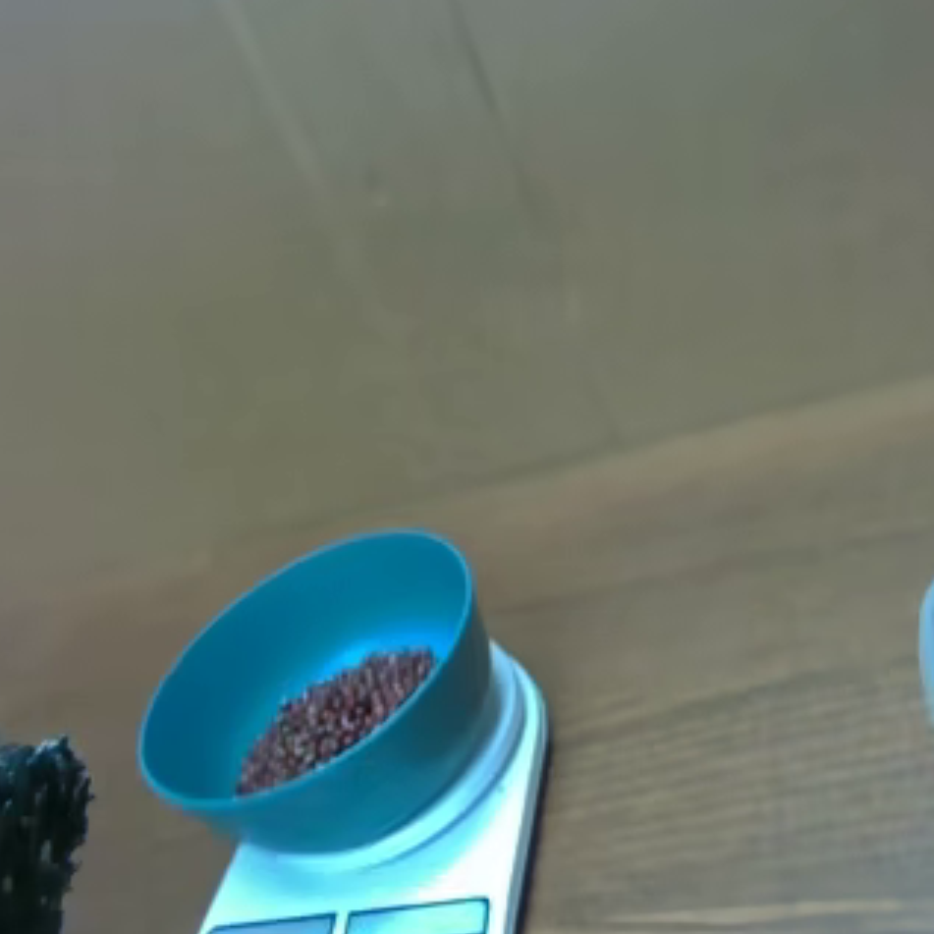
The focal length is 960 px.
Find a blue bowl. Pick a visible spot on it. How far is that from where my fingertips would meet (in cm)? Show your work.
Where the fingertips would meet: pixel (548, 797), depth ~ 9.5 cm
Blue bowl: pixel (372, 596), depth ~ 51.0 cm
Ahead = object depth - fingertip depth = 51.0 - 9.5 = 41.5 cm
Right of the fingertips ~ -9.5 cm
Down from the fingertips ~ 4.5 cm
Total distance = sqrt(ahead**2 + right**2 + down**2) = sqrt(41.5**2 + (-9.5)**2 + 4.5**2) = 42.8 cm
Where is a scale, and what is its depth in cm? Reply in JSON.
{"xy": [393, 908], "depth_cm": 40.1}
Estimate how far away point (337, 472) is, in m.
0.764
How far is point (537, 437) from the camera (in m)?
0.716
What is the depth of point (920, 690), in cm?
42.0
